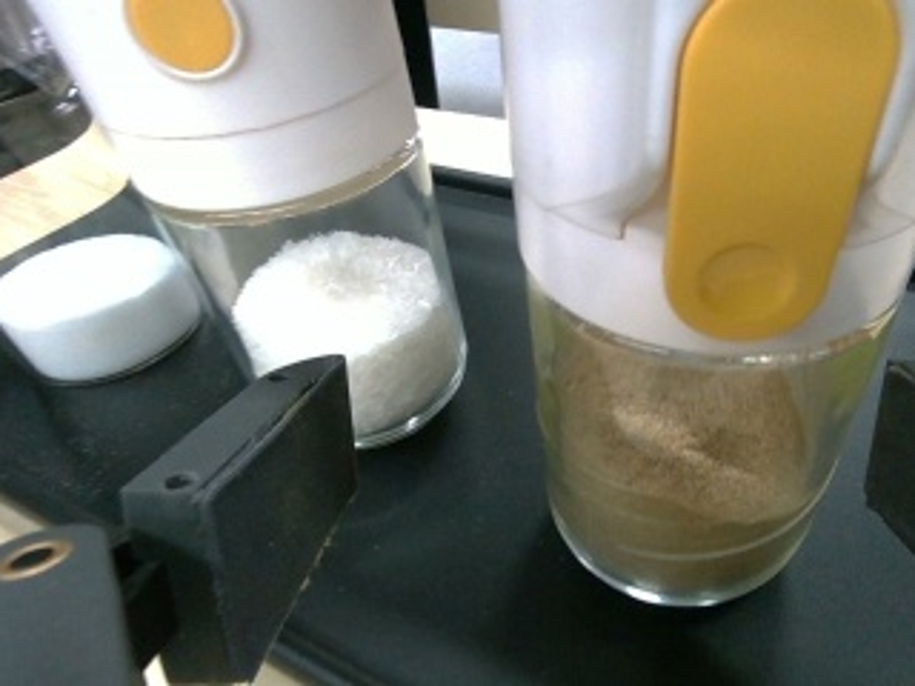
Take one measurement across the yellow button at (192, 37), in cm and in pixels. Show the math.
True size ≈ 1.4 cm
Endpoints: (135, 37), (235, 37)
Size in pixels = 235 − 135 = 100 px
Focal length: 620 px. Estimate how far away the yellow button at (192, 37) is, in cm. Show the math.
Depth = focal length × true size / size in pixels = 620 × 1.4 / 100 = 8.7 cm
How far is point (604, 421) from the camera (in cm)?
9.7
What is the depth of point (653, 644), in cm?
13.2
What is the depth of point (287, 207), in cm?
11.8
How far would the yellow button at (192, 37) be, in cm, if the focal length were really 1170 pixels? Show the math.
Depth = focal length × true size / size in pixels = 1170 × 1.4 / 100 = 16.4 cm
